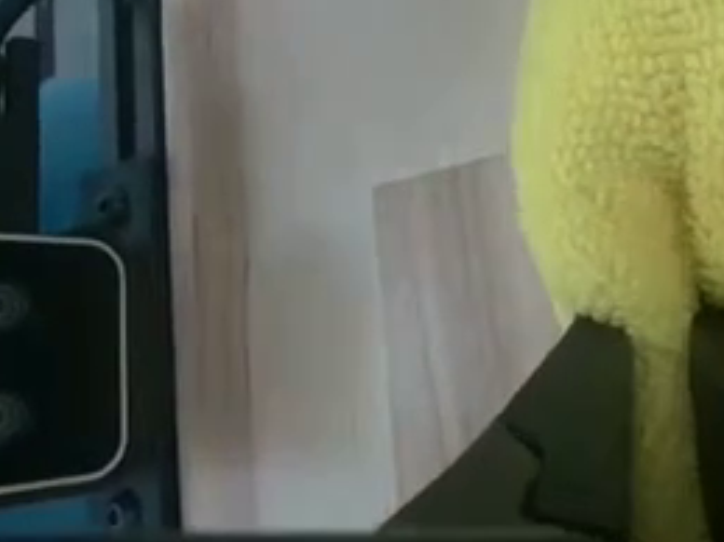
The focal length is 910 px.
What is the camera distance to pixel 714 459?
0.281 ft

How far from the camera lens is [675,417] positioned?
3.55 inches

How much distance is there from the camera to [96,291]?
17.3 cm

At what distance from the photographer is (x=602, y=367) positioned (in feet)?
0.278

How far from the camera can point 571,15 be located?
0.321ft

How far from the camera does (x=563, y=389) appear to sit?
8.0cm

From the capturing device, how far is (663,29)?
3.60 inches

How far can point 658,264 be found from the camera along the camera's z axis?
0.302 ft

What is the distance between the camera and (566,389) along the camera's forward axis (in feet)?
0.261
